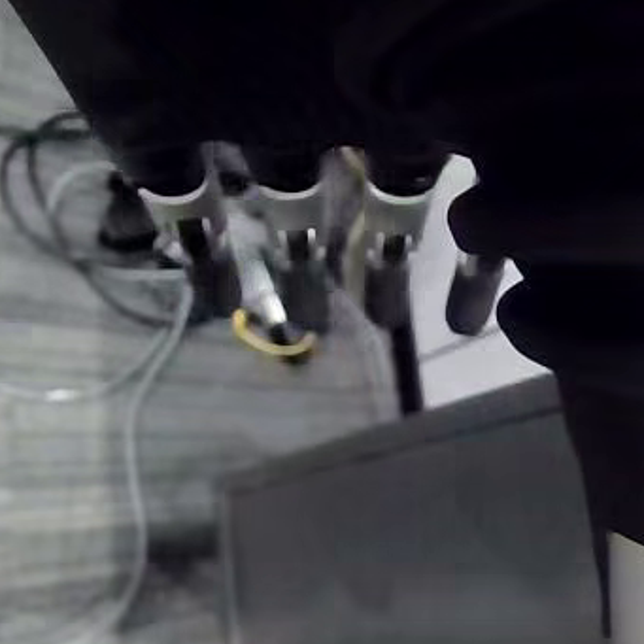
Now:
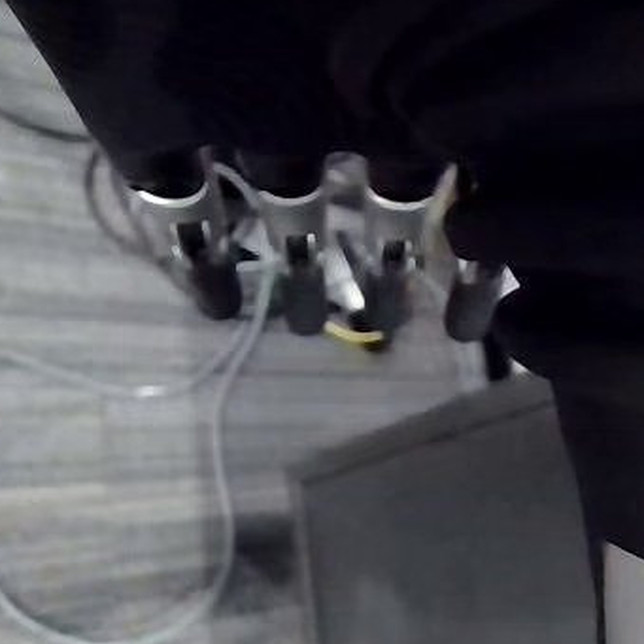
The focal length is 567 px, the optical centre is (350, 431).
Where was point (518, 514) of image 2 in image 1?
[434, 528]
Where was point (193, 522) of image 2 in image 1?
[103, 530]
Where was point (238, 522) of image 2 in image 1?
[151, 530]
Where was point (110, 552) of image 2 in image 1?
[15, 561]
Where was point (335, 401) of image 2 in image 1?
[252, 411]
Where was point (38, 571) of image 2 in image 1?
out of view
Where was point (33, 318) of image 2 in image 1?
out of view
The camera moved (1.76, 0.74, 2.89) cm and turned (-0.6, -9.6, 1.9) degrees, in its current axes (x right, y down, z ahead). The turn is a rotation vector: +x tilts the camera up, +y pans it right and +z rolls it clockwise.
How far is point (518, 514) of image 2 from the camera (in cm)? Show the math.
In image 1: (434, 528)
Lens distortion: small
With the camera's turn undone = (434, 528) rotated by (0.6, 9.6, -1.9) degrees = (538, 521)
Disparity in x = 538 - 518 = 20 px
Pixels from centre = 538 - 350 = 188 px
Depth = (focal length * move right - pixels from centre * move ahead) / disparity = (567 * 1.76 - 188 * 2.89) / 20 = (997.92 - 543.32) / 20 = 454.6 / 20 = 22.7 cm
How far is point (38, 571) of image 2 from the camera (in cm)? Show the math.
In image 1: out of view, so can't triangulate
Depth: about 54.5 cm
